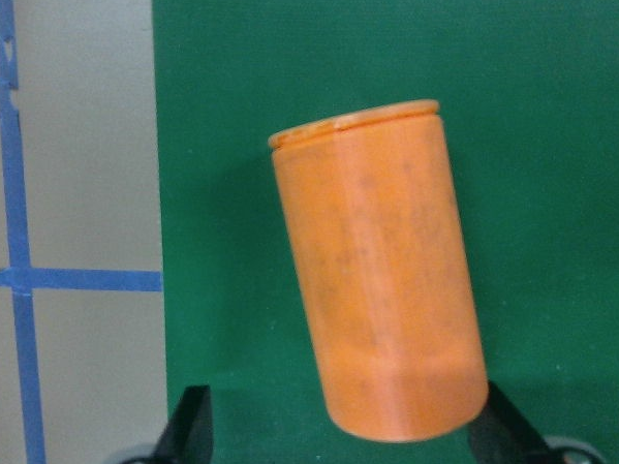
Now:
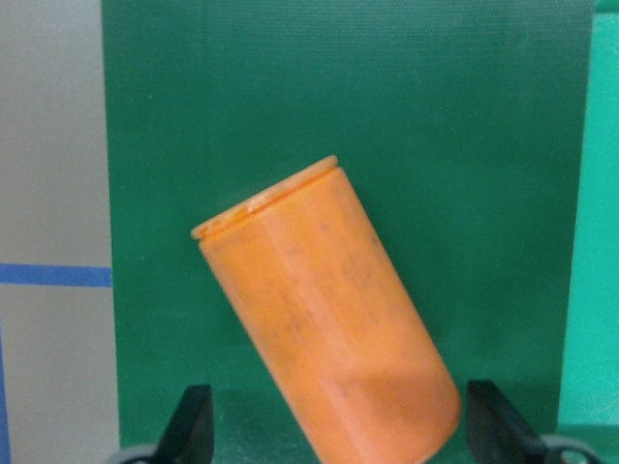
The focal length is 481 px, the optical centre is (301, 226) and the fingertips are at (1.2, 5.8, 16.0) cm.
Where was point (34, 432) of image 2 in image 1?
[69, 438]
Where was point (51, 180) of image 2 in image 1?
[87, 183]
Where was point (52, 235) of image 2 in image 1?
[88, 238]
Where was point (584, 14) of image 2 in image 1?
out of view
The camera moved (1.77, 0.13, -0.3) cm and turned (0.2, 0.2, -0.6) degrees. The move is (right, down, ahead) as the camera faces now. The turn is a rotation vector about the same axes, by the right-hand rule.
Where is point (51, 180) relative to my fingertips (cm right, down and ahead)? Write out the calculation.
Match in image 1: (87, 183)
Lens distortion: small
With the camera's turn undone = (87, 183) rotated by (-0.2, -0.2, 0.6) degrees = (86, 182)
Disparity in x = 86 - 51 = 35 px
Pixels from centre = 86 - 301 = -215 px
Depth = (focal length * move right - pixels from centre * move ahead) / disparity = (481 * 1.77 - (-215) * (-0.3)) / 35 = (851.37 - 64.5) / 35 = 786.87 / 35 = 22.5 cm
Right of the camera = (x - centre x) * depth / focal length = (51 - 301) * 22.5 / 481 = -11.7 cm
Down from the camera = (y - centre y) * depth / focal length = (180 - 226) * 22.5 / 481 = -2.2 cm
From the fingertips = (right, down, depth) - fingertips = (-11.7, -2.2, 22.5) - (1.2, 5.8, 16.0) = (-12.9, -8.0, 6.5) cm
Between the fingers? no
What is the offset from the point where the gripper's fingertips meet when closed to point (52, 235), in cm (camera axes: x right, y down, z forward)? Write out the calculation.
Match in image 1: (88, 238)
Lens distortion: small
With the camera's turn undone = (88, 238) rotated by (-0.2, -0.2, 0.6) degrees = (86, 237)
Disparity in x = 86 - 52 = 34 px
Pixels from centre = 86 - 301 = -215 px
Depth = (focal length * move right - pixels from centre * move ahead) / disparity = (481 * 1.77 - (-215) * (-0.3)) / 34 = (851.37 - 64.5) / 34 = 786.87 / 34 = 23.1 cm
Right of the camera = (x - centre x) * depth / focal length = (52 - 301) * 23.1 / 481 = -12.0 cm
Down from the camera = (y - centre y) * depth / focal length = (235 - 226) * 23.1 / 481 = 0.4 cm
From the fingertips = (right, down, depth) - fingertips = (-12.0, 0.4, 23.1) - (1.2, 5.8, 16.0) = (-13.2, -5.4, 7.1) cm
Between the fingers? no
